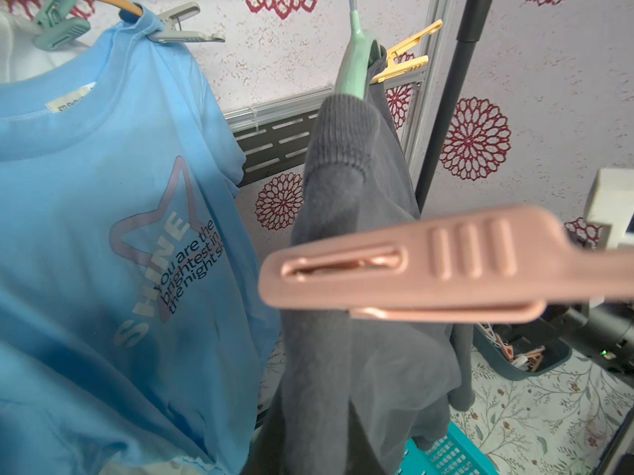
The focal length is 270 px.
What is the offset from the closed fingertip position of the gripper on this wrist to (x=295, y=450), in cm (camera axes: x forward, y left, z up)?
(-4.1, 0.5, 0.9)

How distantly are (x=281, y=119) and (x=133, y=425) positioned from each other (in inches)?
19.29

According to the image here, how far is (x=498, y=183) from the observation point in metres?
0.706

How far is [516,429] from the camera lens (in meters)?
0.506

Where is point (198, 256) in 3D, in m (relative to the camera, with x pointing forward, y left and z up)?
(0.332, 0.148, -0.022)

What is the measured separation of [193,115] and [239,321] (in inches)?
11.75

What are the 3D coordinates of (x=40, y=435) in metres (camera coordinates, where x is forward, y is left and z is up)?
(0.158, 0.164, -0.111)

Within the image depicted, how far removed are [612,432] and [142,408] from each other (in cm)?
78.9

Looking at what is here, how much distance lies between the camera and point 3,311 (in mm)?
147

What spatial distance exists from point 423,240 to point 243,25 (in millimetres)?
523

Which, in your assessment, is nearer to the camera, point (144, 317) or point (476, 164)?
point (144, 317)

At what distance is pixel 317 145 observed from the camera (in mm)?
77

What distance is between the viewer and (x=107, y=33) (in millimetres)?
209

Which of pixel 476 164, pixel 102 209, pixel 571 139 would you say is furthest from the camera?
pixel 476 164

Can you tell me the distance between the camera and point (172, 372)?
32.6 cm

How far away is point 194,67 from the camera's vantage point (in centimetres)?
30.0

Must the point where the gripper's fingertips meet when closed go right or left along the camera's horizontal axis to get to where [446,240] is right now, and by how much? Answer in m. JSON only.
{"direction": "right", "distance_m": 0.025}

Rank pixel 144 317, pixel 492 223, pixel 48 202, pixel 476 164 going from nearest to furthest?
pixel 492 223 → pixel 48 202 → pixel 144 317 → pixel 476 164

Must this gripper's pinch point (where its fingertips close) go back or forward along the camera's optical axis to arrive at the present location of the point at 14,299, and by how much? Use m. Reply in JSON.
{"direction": "forward", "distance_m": 0.055}

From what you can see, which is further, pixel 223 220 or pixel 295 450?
pixel 223 220

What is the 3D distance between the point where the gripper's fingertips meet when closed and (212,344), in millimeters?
351

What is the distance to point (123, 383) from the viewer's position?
0.750ft

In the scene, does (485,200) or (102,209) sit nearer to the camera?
(102,209)

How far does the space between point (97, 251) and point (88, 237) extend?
0.013m

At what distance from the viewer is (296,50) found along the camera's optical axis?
0.502 meters

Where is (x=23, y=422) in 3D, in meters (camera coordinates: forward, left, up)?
(0.151, 0.166, -0.099)

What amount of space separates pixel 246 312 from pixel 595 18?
78.3 cm
